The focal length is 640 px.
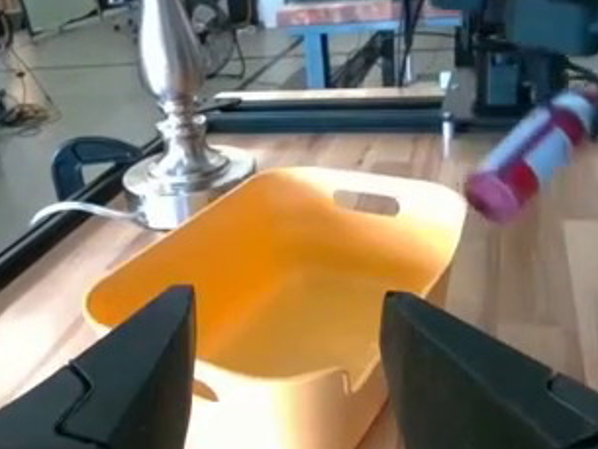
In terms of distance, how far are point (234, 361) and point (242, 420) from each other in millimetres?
111

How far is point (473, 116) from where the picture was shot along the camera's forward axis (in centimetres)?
69.5

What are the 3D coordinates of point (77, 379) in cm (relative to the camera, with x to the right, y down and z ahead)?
(-2.5, 1.7, 7.0)

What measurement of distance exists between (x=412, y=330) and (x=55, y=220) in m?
0.539

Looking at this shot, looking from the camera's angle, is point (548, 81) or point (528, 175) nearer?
point (528, 175)

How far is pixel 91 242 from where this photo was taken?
22.03 inches

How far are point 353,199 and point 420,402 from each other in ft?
1.178

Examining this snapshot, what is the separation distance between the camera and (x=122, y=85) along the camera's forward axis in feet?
13.492

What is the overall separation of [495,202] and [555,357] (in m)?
0.093

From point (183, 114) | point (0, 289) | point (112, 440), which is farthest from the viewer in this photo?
point (183, 114)

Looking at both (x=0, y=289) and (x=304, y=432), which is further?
(x=0, y=289)

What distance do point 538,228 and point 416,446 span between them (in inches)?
17.27

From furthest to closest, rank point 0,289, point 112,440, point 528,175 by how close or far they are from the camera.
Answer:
point 0,289
point 528,175
point 112,440

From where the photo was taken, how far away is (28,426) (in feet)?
0.196

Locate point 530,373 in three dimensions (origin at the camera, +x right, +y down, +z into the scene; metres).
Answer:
(0.027, 0.018, 0.078)

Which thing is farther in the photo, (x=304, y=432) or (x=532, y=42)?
(x=532, y=42)

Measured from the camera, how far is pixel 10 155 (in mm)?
3414

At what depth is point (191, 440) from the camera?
0.310 metres

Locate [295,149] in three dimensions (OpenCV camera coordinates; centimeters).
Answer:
(-0.6, -8.6, 73.0)

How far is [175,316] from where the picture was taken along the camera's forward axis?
0.091 meters

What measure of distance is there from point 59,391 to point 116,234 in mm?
524

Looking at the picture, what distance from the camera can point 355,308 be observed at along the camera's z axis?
0.425 meters

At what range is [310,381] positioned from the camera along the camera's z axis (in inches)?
10.18
